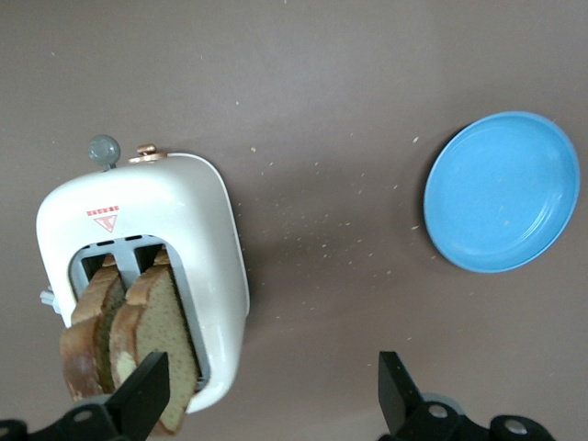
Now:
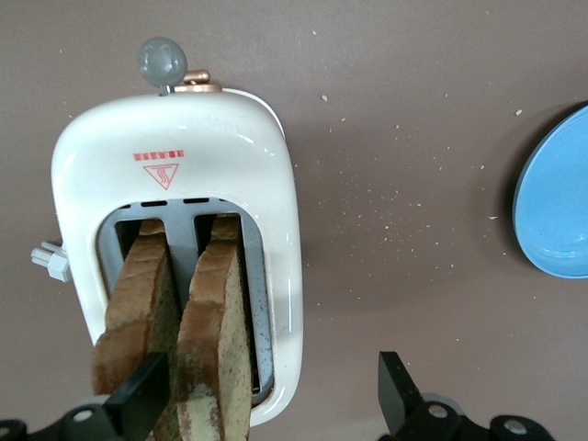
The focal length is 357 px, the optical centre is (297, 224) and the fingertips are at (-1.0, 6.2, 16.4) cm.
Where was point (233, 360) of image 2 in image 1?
[159, 344]
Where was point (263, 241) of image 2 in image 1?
[182, 261]
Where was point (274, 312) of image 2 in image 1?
[199, 313]
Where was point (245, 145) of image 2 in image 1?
[160, 199]
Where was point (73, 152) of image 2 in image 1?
[47, 215]
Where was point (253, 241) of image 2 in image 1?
[176, 262]
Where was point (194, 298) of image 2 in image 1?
[127, 301]
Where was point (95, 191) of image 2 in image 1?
[64, 239]
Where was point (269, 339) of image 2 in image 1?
[200, 334]
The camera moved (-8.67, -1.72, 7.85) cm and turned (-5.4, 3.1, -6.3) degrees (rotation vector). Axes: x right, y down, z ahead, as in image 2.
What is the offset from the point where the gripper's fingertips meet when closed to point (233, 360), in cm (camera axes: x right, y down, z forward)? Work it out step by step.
Match in image 1: (159, 344)
Lens distortion: small
Corrected for the turn = (159, 344) rotated by (5.4, -3.1, 6.3) degrees = (130, 293)
Parallax in x = 130 - 233 = -103 px
Pixels from centre = 130 - 297 = -167 px
Depth = (focal length * move right - pixels from centre * move ahead) / parallax = (357 * (-8.67) - (-167) * 7.85) / (-103) = (-3095.19 - (-1310.95)) / (-103) = -1784.24 / (-103) = 17.3 cm
Right of the camera = (x - centre x) * depth / focal length = (233 - 297) * 17.3 / 357 = -3.1 cm
Down from the camera = (y - centre y) * depth / focal length = (360 - 224) * 17.3 / 357 = 6.6 cm
From the fingertips = (right, down, depth) - fingertips = (-3.1, 6.6, 17.3) - (-1.0, 6.2, 16.4) = (-2.1, 0.4, 0.9) cm
Between the fingers? maybe
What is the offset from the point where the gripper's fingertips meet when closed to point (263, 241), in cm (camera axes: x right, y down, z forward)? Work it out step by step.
Match in image 1: (182, 261)
Lens distortion: small
Corrected for the turn = (182, 261) rotated by (5.4, -3.1, 6.3) degrees = (159, 214)
Parallax in x = 159 - 263 = -104 px
Pixels from centre = 159 - 297 = -138 px
Depth = (focal length * move right - pixels from centre * move ahead) / parallax = (357 * (-8.67) - (-138) * 7.85) / (-104) = (-3095.19 - (-1083.3)) / (-104) = -2011.89 / (-104) = 19.3 cm
Right of the camera = (x - centre x) * depth / focal length = (263 - 297) * 19.3 / 357 = -1.8 cm
Down from the camera = (y - centre y) * depth / focal length = (241 - 224) * 19.3 / 357 = 0.9 cm
From the fingertips = (right, down, depth) - fingertips = (-1.8, 0.9, 19.3) - (-1.0, 6.2, 16.4) = (-0.8, -5.3, 2.9) cm
Between the fingers? no
